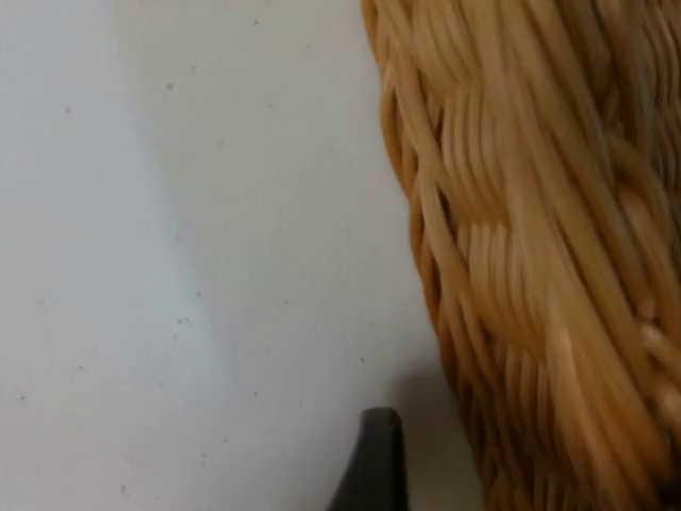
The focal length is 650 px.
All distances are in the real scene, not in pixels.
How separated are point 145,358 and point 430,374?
0.217 ft

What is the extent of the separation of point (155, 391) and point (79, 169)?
4.2 cm

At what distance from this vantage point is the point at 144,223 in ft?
0.40

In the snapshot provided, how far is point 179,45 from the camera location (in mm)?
125

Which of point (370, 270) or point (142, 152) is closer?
point (142, 152)

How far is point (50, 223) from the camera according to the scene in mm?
113

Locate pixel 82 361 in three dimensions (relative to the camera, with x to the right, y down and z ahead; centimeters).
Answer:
(-4.6, 1.7, 11.6)

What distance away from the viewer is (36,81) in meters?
0.11

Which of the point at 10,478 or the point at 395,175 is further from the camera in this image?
the point at 395,175

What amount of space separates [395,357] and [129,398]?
0.194 feet

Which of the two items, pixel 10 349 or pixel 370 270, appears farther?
pixel 370 270

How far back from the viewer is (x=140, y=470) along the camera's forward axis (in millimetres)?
121

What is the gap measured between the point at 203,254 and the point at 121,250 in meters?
0.01

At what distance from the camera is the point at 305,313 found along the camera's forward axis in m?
0.14

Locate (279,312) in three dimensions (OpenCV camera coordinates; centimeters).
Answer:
(-1.4, 0.9, 13.6)

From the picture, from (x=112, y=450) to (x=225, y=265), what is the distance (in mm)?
39

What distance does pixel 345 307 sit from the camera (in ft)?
0.47

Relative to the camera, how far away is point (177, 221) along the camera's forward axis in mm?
124

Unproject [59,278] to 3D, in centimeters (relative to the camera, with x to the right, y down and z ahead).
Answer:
(-4.9, 0.2, 11.4)

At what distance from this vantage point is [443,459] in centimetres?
15.4
